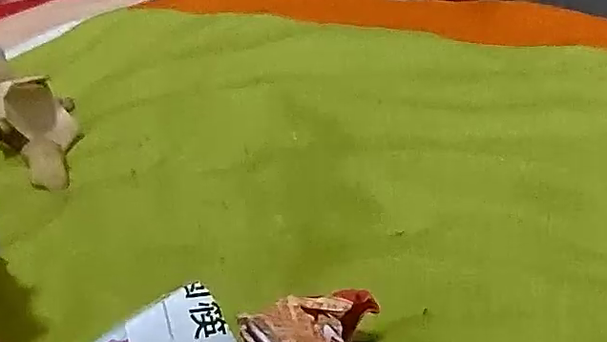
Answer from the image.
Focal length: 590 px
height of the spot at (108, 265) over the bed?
About 0.000 metres
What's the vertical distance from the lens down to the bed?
About 0.108 metres
